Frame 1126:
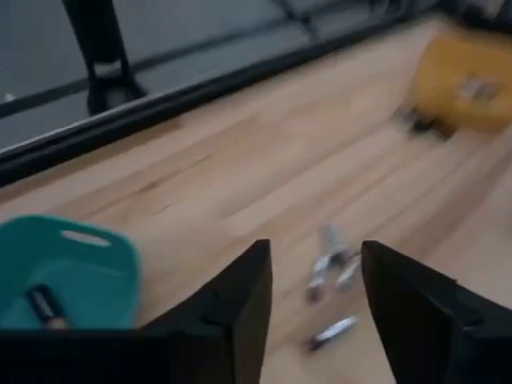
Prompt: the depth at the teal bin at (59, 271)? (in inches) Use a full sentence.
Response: Looking through the camera, the teal bin at (59, 271) is about 11.3 in away.

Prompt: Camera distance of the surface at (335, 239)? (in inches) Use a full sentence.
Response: Seen from the camera, the surface at (335, 239) lies at a depth of 13.0 in.

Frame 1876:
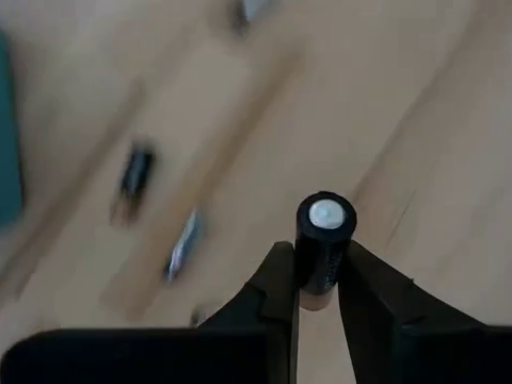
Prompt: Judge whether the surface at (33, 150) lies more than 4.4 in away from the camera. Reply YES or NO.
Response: YES

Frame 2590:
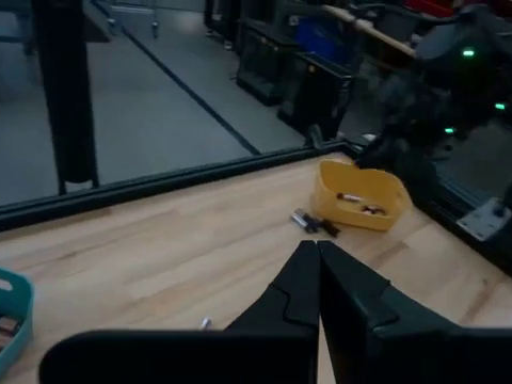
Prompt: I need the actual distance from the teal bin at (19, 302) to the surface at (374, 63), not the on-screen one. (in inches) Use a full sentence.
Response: The surface at (374, 63) lies at a distance from the teal bin at (19, 302) of about 144.2 in.

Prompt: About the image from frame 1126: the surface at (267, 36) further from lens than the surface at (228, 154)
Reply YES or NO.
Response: YES

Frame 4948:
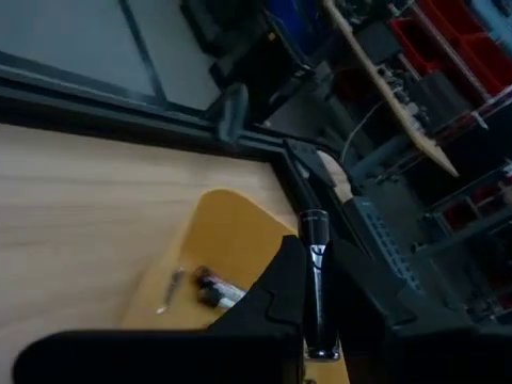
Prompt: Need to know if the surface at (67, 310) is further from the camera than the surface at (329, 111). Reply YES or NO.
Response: NO

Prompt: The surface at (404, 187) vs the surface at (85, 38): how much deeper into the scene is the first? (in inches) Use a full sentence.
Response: The depth of the surface at (404, 187) exceeds that of the surface at (85, 38) by 82.9 in.

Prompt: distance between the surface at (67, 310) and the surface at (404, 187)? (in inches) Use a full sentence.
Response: A straight line from the surface at (67, 310) to the surface at (404, 187) would be 158.1 in long.

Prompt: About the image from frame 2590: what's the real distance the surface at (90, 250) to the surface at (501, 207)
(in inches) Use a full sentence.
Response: The real-world distance between the surface at (90, 250) and the surface at (501, 207) is approximately 28.6 in.

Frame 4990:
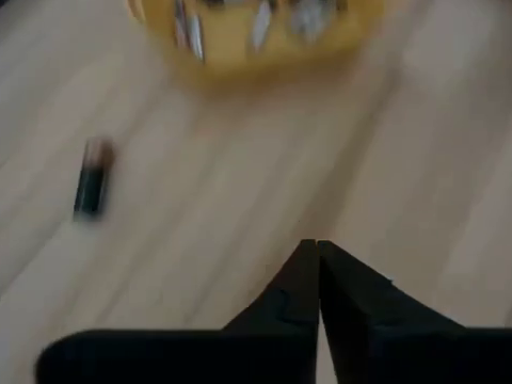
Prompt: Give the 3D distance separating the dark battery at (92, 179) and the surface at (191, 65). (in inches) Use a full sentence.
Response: Measured point to point, the dark battery at (92, 179) and the surface at (191, 65) are 3.4 in apart.

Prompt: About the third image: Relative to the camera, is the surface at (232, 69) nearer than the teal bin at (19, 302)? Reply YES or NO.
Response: NO

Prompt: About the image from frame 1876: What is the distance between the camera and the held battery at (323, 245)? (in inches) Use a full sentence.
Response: Looking through the camera, the held battery at (323, 245) is about 2.9 in away.

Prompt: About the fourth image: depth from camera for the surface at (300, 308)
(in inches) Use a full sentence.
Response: By my estimate, the surface at (300, 308) is 2.5 in from the camera.

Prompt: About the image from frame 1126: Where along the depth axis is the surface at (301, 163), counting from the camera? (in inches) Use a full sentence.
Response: By my estimate, the surface at (301, 163) is 14.7 in from the camera.

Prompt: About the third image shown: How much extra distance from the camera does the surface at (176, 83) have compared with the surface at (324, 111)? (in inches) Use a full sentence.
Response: With the surface at (324, 111) set to zero depth, the surface at (176, 83) sits at 18.1 in.

